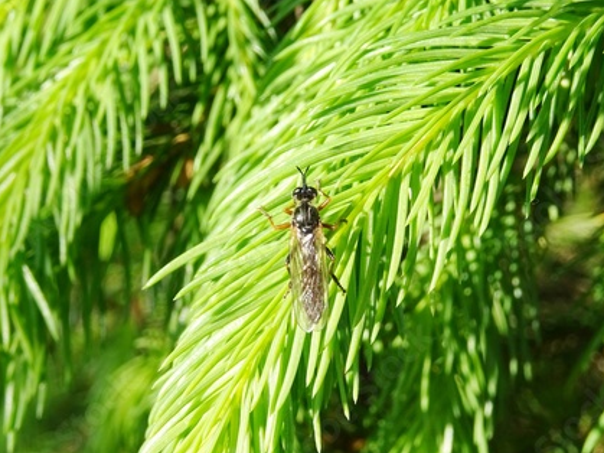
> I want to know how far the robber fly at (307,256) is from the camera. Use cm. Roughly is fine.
I'd estimate 13 cm.
